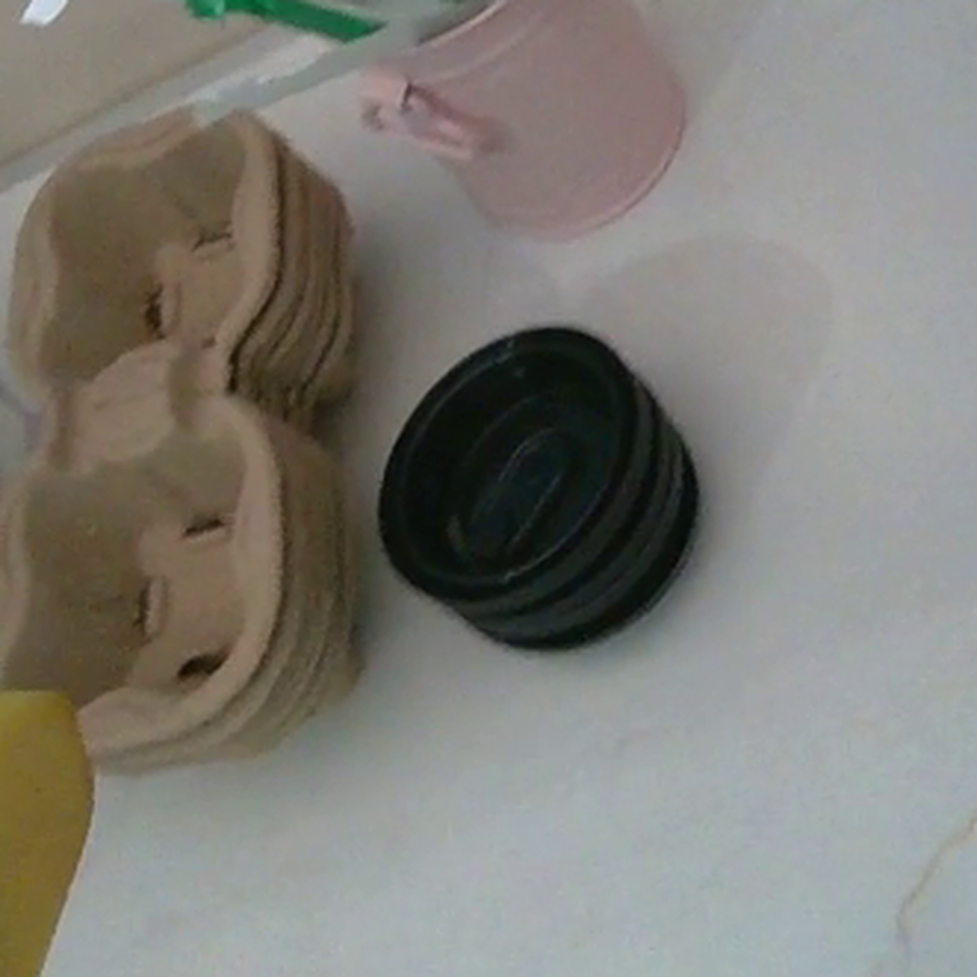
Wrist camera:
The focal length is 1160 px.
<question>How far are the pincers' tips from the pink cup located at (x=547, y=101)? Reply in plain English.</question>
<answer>The fingertips are 29.8cm from the pink cup located at (x=547, y=101).</answer>
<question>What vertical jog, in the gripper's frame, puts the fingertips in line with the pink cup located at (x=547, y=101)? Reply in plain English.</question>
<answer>The TCP, moving up or down in the gripper frame to center on the pink cup located at (x=547, y=101), needs to go 2.6cm down.</answer>
